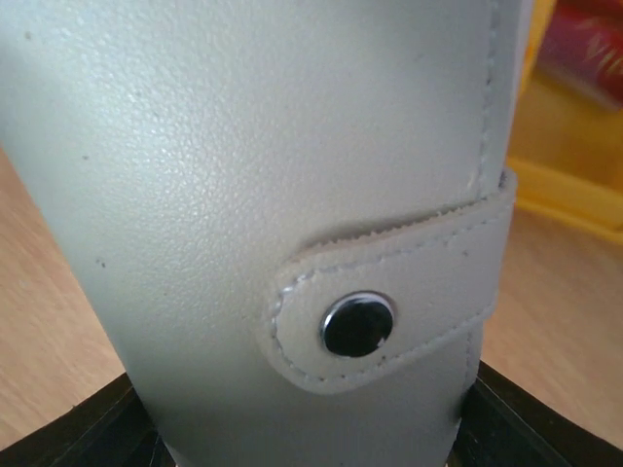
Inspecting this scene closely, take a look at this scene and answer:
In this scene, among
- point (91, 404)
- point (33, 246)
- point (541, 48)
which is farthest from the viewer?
point (33, 246)

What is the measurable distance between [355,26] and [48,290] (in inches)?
11.30

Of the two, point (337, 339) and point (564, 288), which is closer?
point (337, 339)

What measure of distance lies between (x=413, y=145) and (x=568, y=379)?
27.9 centimetres

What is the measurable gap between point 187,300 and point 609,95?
286 mm

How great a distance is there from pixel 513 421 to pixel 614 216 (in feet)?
0.68

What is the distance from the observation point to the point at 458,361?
0.214 ft

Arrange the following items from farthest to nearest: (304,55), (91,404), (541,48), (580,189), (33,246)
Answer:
(33,246), (541,48), (580,189), (91,404), (304,55)

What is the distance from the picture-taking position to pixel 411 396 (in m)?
0.07

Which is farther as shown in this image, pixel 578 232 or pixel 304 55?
pixel 578 232

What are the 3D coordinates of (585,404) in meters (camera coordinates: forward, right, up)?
(0.250, 0.183, -0.115)

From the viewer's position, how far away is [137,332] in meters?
0.06

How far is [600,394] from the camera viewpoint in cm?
25.0

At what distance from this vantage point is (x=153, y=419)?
73 mm

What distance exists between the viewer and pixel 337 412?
6.3 cm

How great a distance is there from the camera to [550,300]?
0.25 m

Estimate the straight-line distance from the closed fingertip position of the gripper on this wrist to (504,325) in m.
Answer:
0.20

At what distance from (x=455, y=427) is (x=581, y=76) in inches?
9.66

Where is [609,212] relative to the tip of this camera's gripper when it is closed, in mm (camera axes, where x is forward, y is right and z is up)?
(113, 165, 44)

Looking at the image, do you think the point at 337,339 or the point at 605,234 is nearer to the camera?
the point at 337,339

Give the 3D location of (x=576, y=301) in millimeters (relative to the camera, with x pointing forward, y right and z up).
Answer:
(249, 176, -46)

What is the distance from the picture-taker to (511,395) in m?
0.07

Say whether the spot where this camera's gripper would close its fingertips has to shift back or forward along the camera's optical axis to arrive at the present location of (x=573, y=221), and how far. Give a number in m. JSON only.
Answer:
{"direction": "forward", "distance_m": 0.120}

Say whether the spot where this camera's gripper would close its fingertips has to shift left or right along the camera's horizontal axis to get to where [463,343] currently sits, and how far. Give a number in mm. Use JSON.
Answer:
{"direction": "right", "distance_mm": 25}

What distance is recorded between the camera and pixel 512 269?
0.25 metres

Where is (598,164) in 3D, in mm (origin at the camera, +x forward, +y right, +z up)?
(243, 186, 42)

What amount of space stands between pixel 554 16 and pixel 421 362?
26.0 cm
